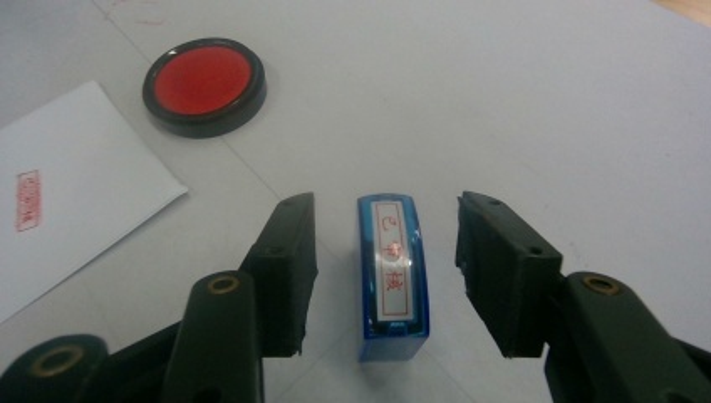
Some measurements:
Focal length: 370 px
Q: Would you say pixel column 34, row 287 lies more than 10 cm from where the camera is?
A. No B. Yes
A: B.
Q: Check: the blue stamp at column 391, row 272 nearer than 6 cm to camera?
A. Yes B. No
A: B.
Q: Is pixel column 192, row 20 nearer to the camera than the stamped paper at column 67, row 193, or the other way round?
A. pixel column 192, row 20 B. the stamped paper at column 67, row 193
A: B.
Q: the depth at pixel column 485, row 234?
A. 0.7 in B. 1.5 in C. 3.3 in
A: C.
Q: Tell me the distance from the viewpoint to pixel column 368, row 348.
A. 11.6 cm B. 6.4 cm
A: A.
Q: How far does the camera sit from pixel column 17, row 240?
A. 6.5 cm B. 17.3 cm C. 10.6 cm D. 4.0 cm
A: B.
